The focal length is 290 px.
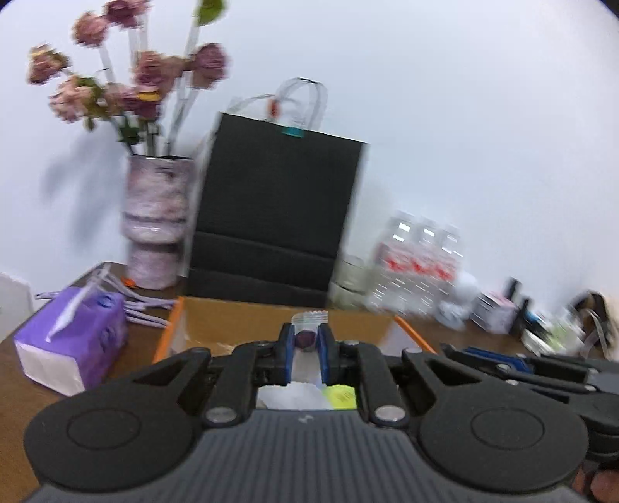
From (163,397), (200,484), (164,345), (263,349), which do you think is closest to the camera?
(200,484)

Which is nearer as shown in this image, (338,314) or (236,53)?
(338,314)

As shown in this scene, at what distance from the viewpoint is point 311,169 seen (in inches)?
17.97

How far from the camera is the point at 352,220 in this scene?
60.1 cm

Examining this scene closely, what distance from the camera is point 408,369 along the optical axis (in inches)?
3.36

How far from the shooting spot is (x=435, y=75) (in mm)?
507

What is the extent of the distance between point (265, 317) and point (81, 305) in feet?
0.809

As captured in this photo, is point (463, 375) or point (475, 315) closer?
point (463, 375)

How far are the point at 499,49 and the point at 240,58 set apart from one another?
0.666 meters

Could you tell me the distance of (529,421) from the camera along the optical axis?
4.4 cm

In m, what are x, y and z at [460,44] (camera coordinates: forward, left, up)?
(0.480, -0.375, 0.524)

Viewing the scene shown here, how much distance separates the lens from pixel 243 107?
471 millimetres

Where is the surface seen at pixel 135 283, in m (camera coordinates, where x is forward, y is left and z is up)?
(0.477, 0.324, -0.044)

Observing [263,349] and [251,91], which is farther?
[251,91]

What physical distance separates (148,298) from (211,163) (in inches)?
9.87

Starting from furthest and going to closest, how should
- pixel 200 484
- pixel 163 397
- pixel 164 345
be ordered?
1. pixel 164 345
2. pixel 163 397
3. pixel 200 484

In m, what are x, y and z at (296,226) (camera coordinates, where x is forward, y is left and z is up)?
(0.476, 0.017, 0.054)

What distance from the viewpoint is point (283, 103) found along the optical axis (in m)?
0.510

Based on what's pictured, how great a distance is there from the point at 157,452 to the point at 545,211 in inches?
38.34

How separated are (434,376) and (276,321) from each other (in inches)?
13.47

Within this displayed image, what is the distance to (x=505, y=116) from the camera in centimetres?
54.6

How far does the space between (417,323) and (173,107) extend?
27.74 inches

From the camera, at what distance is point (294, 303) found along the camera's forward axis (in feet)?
1.682
